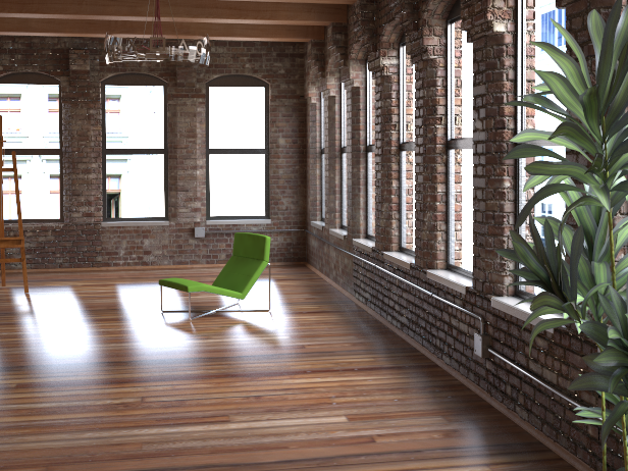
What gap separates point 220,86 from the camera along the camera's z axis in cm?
1339

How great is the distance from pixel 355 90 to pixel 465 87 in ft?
11.1

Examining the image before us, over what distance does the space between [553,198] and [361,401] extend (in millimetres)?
1840

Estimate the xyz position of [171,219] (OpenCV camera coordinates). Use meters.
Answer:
(-2.08, -0.24, 13.33)

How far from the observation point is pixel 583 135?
109 inches

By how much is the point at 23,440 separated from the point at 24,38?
28.7 feet

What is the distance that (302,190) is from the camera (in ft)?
44.5

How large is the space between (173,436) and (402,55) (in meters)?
4.66

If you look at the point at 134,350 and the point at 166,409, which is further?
the point at 134,350

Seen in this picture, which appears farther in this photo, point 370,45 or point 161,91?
point 161,91

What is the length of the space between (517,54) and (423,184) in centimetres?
186

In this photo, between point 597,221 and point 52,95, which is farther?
point 52,95

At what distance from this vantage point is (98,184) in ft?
43.0

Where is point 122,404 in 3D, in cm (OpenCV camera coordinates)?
(-124, 109, 598)

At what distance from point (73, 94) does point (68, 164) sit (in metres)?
1.00

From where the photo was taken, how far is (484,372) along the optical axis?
6.01m

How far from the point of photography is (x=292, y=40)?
11591 millimetres

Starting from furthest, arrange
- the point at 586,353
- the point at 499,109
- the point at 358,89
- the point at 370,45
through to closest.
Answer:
the point at 358,89, the point at 370,45, the point at 499,109, the point at 586,353

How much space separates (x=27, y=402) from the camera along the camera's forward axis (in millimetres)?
6058

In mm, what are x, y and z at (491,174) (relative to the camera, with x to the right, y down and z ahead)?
(1164, -397, 5856)

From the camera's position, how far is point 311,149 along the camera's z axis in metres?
13.1

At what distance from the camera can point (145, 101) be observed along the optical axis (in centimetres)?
1325

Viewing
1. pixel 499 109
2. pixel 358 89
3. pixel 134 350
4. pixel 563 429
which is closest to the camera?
pixel 563 429
